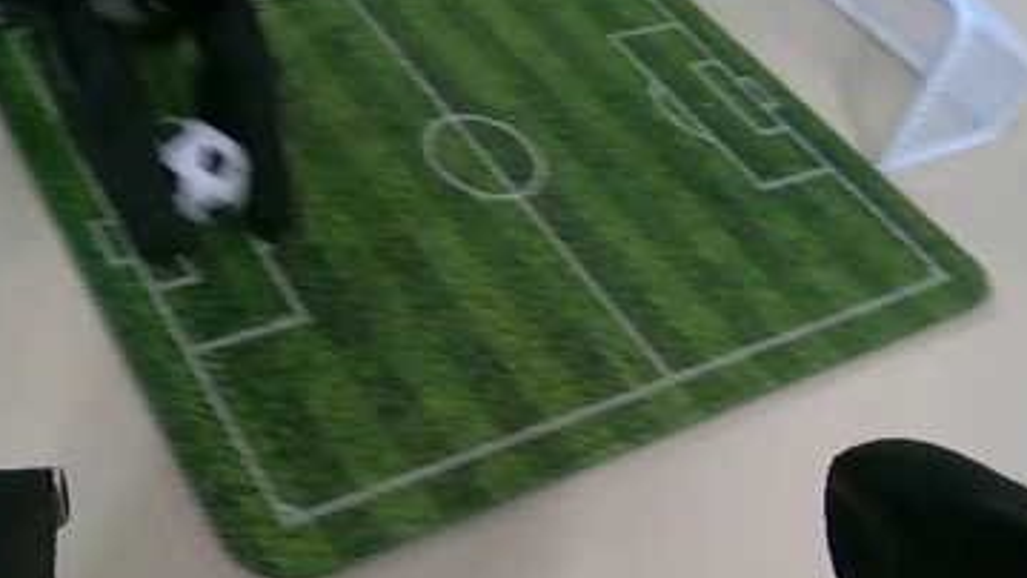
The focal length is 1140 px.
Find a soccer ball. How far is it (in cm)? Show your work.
Location: (210, 167)
Edge pixels: (194, 121), (222, 211)
Size in the image = √((222 - 194)² + (211 - 121)²) = 94 px
Physical size ≈ 2.2 cm
Depth = focal length · physical size / size in the image = 1140 · 2.2 / 94 = 26.7 cm
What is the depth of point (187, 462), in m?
0.243
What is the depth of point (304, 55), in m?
0.344
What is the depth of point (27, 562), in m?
0.089
